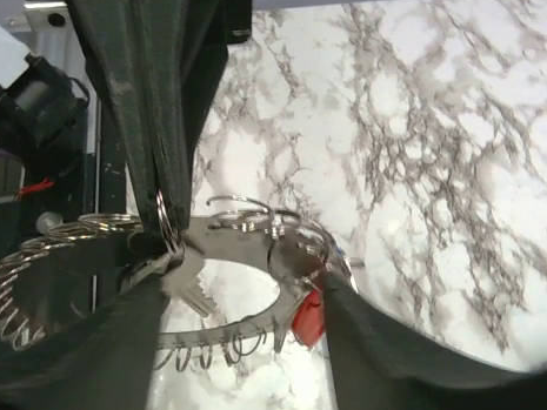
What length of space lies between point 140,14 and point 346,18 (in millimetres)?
666

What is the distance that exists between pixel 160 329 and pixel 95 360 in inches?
2.16

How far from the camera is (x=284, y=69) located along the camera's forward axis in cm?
65.8

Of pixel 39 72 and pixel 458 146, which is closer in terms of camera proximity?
pixel 39 72

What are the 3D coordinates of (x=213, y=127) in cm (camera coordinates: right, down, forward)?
(-7.8, -10.0, 60.3)

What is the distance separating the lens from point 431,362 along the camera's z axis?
7.6 cm

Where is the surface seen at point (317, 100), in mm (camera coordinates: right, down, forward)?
(58, -141, 631)

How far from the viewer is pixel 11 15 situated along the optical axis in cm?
69.9

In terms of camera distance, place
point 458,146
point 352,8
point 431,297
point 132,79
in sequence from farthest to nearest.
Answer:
1. point 352,8
2. point 458,146
3. point 431,297
4. point 132,79

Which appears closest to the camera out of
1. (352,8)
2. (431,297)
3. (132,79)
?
(132,79)

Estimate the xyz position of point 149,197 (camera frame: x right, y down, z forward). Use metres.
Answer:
(-0.032, -0.002, 0.120)

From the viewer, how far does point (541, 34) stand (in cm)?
71.1

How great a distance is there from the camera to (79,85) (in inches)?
23.60

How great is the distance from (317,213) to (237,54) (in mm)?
280

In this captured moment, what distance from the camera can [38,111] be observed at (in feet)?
1.492

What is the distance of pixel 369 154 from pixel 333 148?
0.046 metres

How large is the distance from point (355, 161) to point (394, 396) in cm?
52.5

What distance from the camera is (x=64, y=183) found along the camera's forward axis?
54.5 cm

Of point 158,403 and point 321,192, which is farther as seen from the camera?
point 321,192

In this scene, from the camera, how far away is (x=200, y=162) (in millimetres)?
574

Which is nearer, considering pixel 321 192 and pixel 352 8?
pixel 321 192

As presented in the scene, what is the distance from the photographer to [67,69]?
647 millimetres

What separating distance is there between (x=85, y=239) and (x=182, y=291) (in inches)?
1.54
